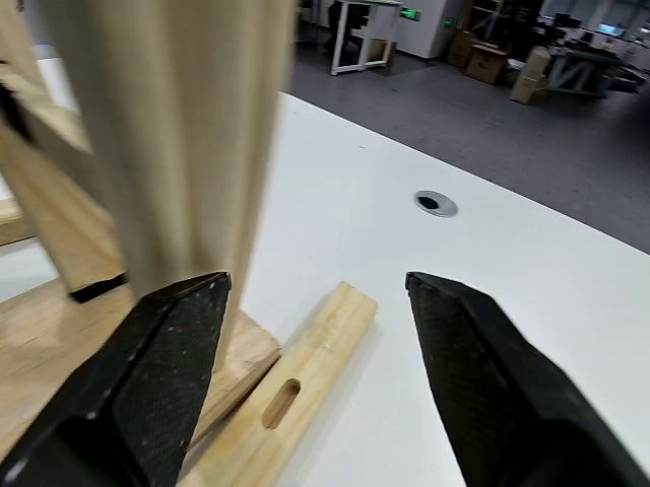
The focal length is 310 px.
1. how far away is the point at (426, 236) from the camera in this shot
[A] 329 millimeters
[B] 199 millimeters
[A]
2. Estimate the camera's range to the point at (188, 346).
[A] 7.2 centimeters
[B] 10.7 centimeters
[A]
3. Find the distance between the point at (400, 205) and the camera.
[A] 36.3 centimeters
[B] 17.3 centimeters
[A]
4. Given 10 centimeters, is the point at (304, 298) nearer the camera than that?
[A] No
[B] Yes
[A]
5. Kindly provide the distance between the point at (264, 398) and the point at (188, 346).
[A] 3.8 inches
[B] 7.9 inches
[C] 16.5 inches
[A]
